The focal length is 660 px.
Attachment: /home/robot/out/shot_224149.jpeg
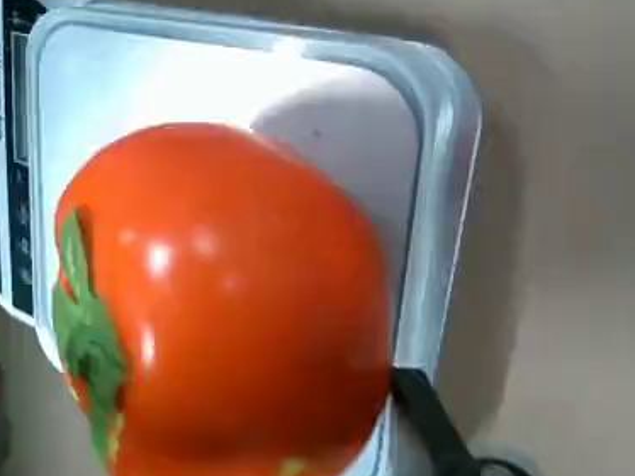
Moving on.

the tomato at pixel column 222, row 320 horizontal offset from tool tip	Right: 0.2 inches.
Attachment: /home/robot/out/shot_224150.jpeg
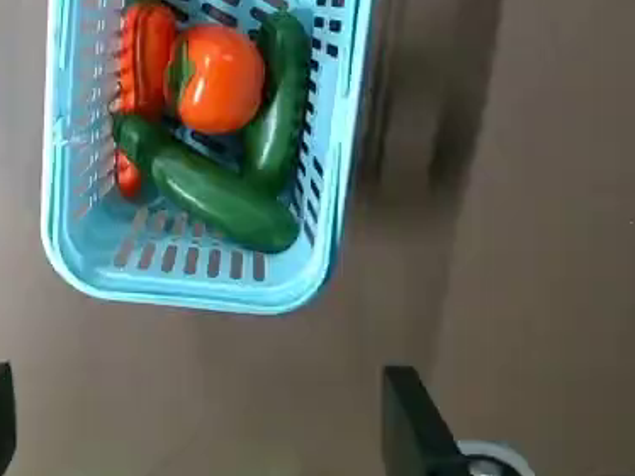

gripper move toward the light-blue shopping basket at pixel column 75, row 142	Left: 4.1 inches, up: 0.9 inches, forward: 11.7 inches.
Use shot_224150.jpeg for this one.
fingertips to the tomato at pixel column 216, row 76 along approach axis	13.1 inches.
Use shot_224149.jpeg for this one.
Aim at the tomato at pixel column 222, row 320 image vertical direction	Up.
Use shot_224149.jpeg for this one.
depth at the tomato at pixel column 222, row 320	4.9 inches.
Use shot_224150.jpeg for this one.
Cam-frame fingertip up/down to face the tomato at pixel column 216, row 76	Up.
